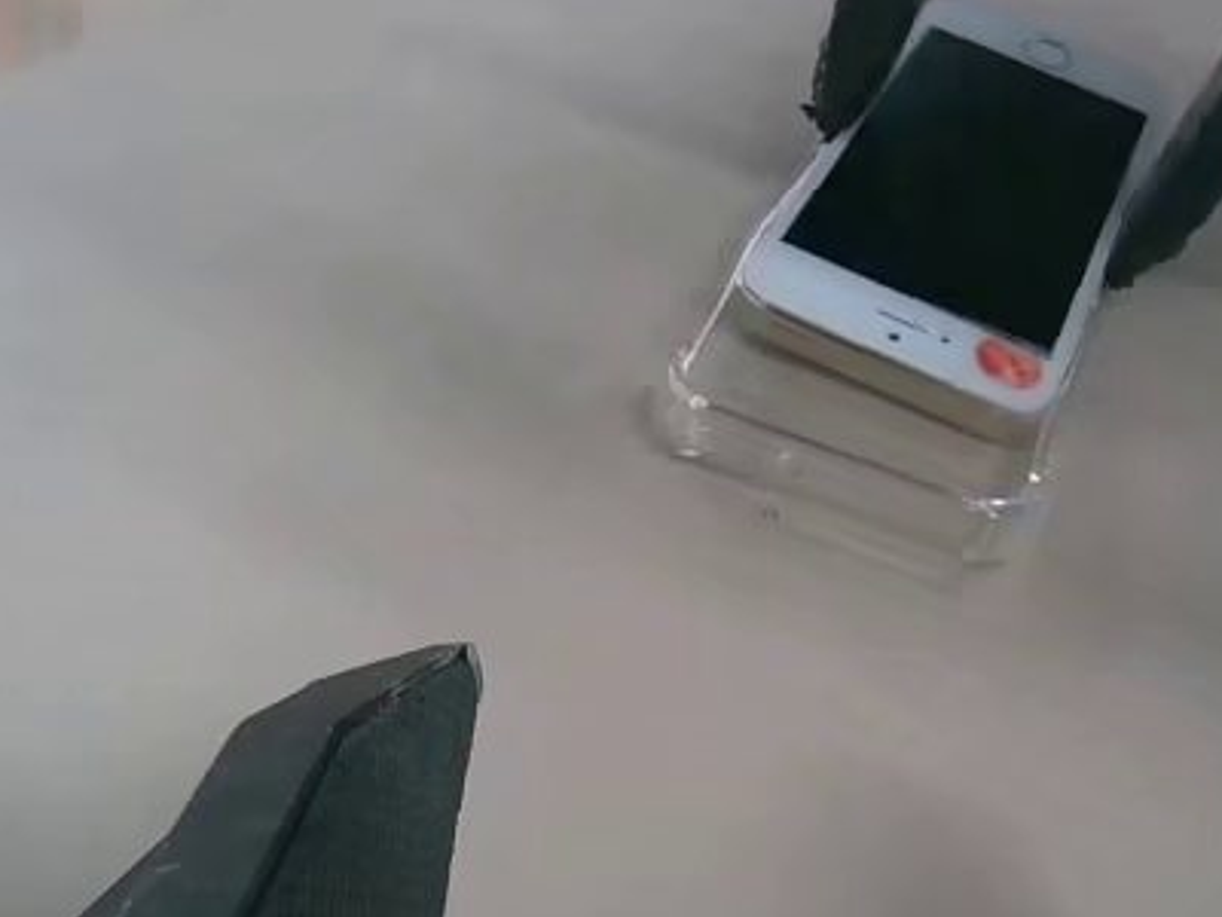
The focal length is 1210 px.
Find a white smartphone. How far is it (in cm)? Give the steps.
Location: (933, 261)
Opposite edges: (827, 146), (1101, 274)
Size in the image = sqrt((1101 - 827)**2 + (274 - 146)**2) = 302 px
True size ~ 5.3 cm
Distance = focal length * true size / size in the image = 1210 * 5.3 / 302 = 21.2 cm
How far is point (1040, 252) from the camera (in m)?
0.21
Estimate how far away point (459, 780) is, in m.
0.10
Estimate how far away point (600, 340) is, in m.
0.19
